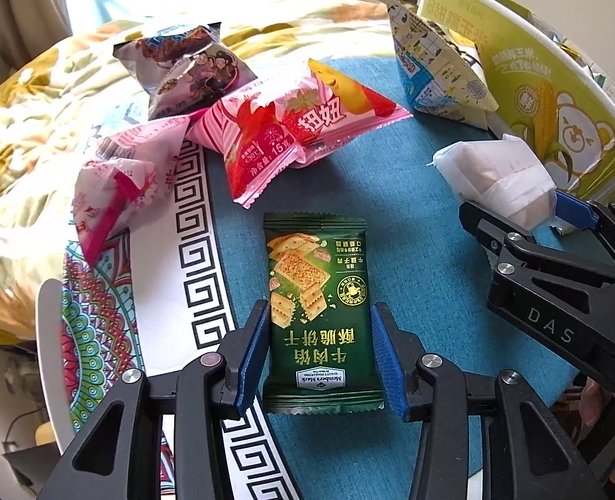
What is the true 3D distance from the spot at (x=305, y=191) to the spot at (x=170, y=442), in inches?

7.1 inches

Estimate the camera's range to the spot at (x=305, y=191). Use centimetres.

18.0 centimetres

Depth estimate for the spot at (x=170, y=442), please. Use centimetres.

11.4 centimetres

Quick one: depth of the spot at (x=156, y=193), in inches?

6.1 inches

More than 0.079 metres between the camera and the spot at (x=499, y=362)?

yes

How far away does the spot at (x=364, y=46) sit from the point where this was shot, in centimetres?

56.6 centimetres

